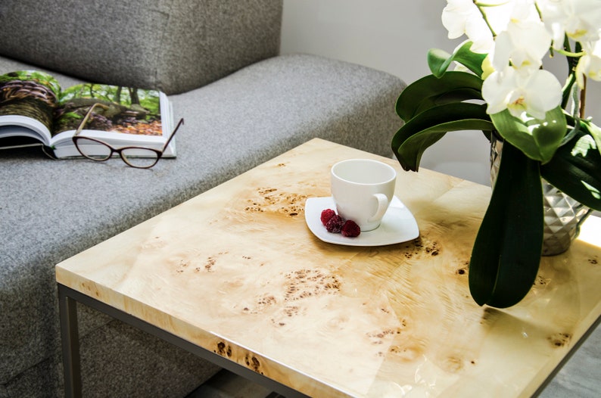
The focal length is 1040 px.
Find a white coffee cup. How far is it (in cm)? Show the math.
Position in the image: (362, 191)
Edges: (357, 159), (369, 230)
Span in the image = sqrt((369 - 357)^2 + (230 - 159)^2) = 72 px
Physical span ≈ 8.8 cm
Distance = focal length * physical span / span in the image = 1040 * 8.8 / 72 = 127.1 cm
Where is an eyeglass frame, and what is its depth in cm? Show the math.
Position in the image: (120, 149)
Edges: (73, 135), (164, 150)
Span in the image = sqrt((164 - 73)^2 + (150 - 135)^2) = 92 px
Physical span ≈ 14.0 cm
Distance = focal length * physical span / span in the image = 1040 * 14.0 / 92 = 158.3 cm
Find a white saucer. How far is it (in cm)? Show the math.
Position in the image: (376, 237)
Edges: (305, 219), (418, 229)
Span in the image = sqrt((418 - 305)^2 + (229 - 219)^2) = 113 px
Physical span ≈ 14.2 cm
Distance = focal length * physical span / span in the image = 1040 * 14.2 / 113 = 130.7 cm
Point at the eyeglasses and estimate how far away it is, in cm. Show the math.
Position in the image: (123, 152)
Edges: (73, 139), (162, 155)
Span in the image = sqrt((162 - 73)^2 + (155 - 139)^2) = 90 px
Physical span ≈ 13.9 cm
Distance = focal length * physical span / span in the image = 1040 * 13.9 / 90 = 160.6 cm
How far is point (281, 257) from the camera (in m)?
1.239
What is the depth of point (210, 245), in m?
1.260
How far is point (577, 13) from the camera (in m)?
1.055
